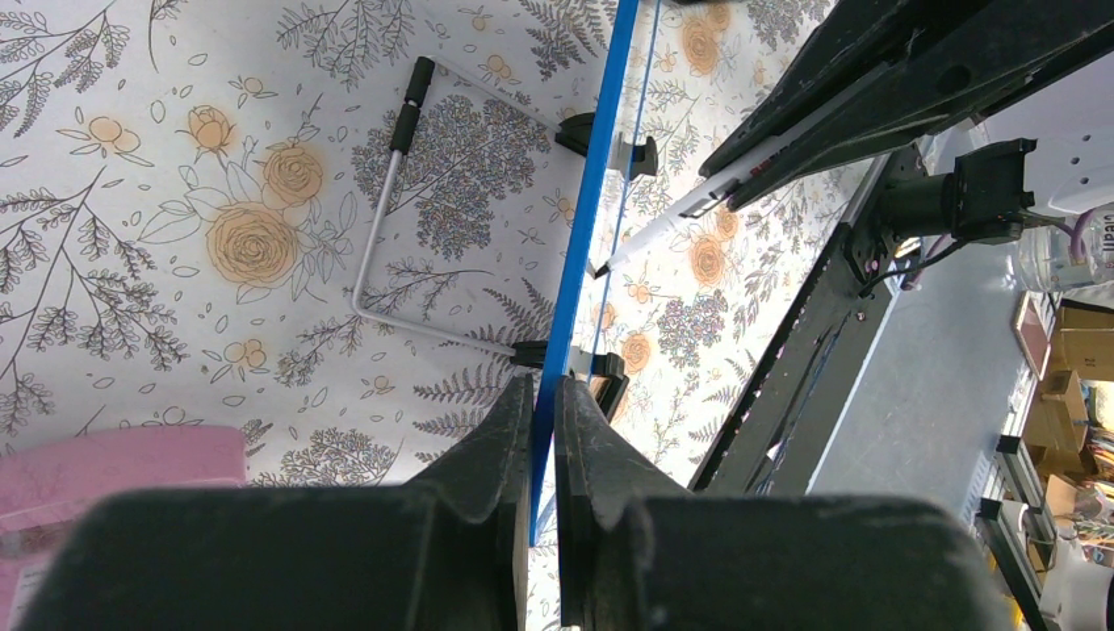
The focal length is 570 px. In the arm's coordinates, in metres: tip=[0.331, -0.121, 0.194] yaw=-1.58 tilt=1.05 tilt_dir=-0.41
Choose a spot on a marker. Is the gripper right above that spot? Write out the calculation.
Marker: pixel (710, 193)
Spot straight below the gripper: (361, 369)
Offset right in the image ≈ 0.078 m
Offset up in the image ≈ 0.069 m
Image right, in the arm's axes = (cos(yaw), sin(yaw)) = (cos(-1.58), sin(-1.58)) = (-0.009, -1.000)
Image up, in the arm's axes = (-sin(yaw), cos(yaw)) = (1.000, -0.009)
Move = offset right × image right + offset up × image up = 0.078 × (-0.009, -1.000) + 0.069 × (1.000, -0.009) = (0.068, -0.079) m
Goal = tip + move = (0.331, -0.121) + (0.068, -0.079) = (0.399, -0.200) m
Distance to move = √(0.068² + (-0.079)²) = 0.104 m
Lined up (within 0.02 m)? 0.104 ≥ 0.02, so no
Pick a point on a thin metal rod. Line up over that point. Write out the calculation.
Thin metal rod: pixel (361, 309)
Spot straight below the gripper: (361, 369)
Offset right in the image ≈ -0.001 m
Offset up in the image ≈ 0.032 m
Image right, in the arm's axes = (cos(yaw), sin(yaw)) = (cos(-1.58), sin(-1.58)) = (-0.009, -1.000)
Image up, in the arm's axes = (-sin(yaw), cos(yaw)) = (1.000, -0.009)
Move = offset right × image right + offset up × image up = -0.001 × (-0.009, -1.000) + 0.032 × (1.000, -0.009) = (0.032, 0.001) m
Goal = tip + move = (0.331, -0.121) + (0.032, 0.001) = (0.363, -0.120) m
Distance to move = √(0.032² + 0.001²) = 0.032 m
Already lined up (within 0.02 m)? 0.032 ≥ 0.02, so no
